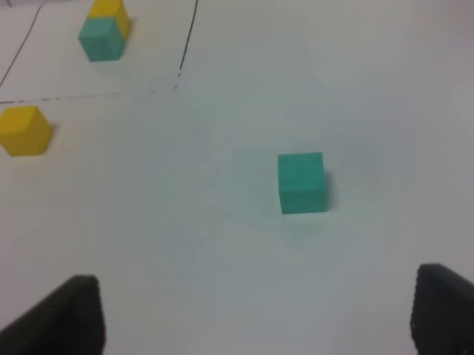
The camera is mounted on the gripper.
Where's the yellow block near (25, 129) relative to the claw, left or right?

Left!

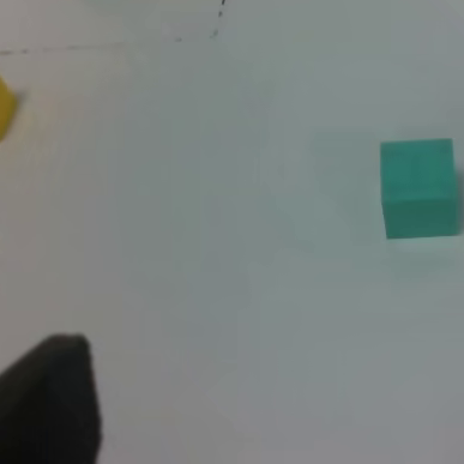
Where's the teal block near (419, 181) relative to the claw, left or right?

Right!

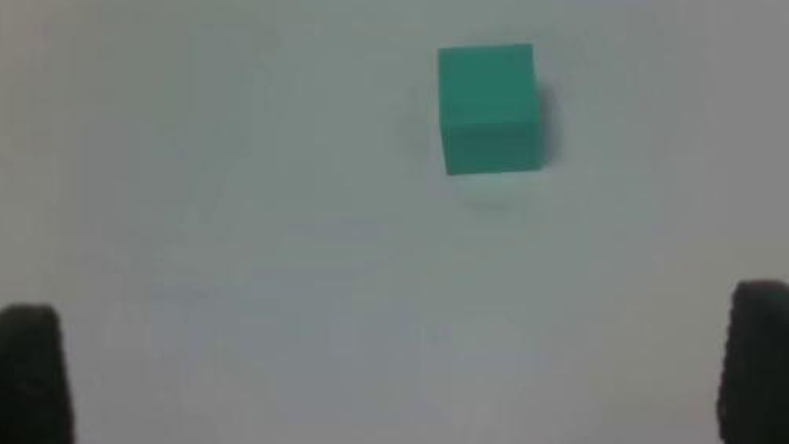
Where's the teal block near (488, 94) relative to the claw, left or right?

Right!

